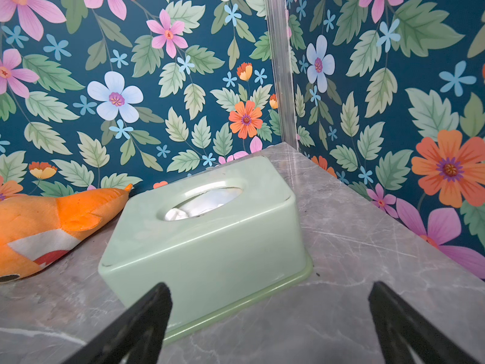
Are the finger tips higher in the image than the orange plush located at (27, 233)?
No.
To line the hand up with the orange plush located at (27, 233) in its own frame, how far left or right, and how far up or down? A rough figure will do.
Move 30cm left and 9cm down.
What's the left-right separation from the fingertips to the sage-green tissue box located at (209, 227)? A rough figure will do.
Looks like 5cm left.
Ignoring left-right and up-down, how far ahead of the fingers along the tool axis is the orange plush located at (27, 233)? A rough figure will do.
Estimated 14cm.
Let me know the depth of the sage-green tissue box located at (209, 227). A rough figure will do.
17cm or so.
